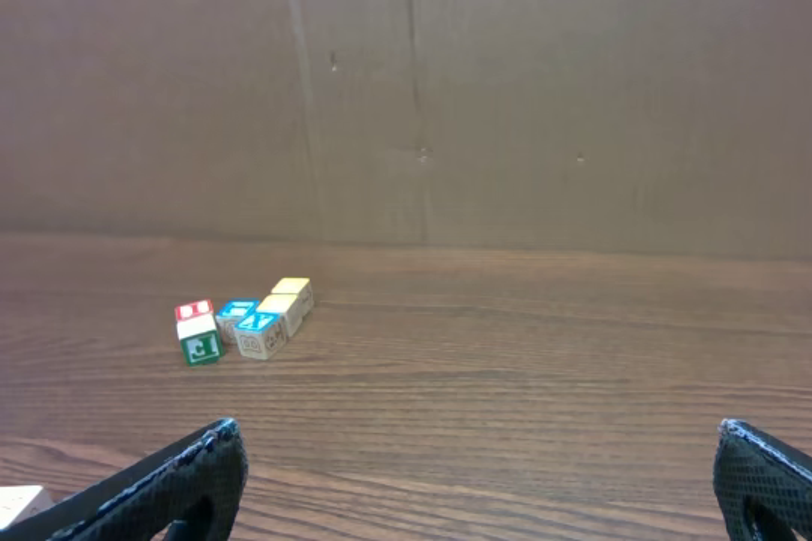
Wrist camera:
Measured against the claw, the block at (259, 331) lies left.
The along-axis distance from the fingertips to the block at (259, 331) works out to 286 millimeters.
